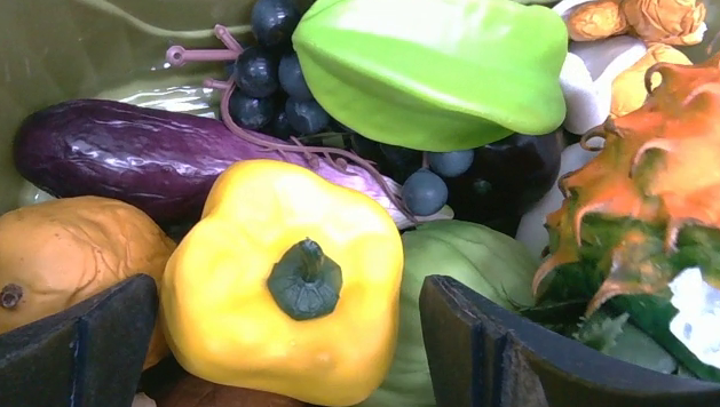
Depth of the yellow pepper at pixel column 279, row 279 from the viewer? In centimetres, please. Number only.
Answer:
12.9
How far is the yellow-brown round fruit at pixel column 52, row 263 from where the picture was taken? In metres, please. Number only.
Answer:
0.123
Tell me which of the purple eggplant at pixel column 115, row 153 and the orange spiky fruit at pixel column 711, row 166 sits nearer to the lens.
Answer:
orange spiky fruit
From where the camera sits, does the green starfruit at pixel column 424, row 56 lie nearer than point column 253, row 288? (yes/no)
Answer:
No
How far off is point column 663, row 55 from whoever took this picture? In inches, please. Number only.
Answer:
8.6
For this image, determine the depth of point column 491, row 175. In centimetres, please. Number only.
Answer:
21.1
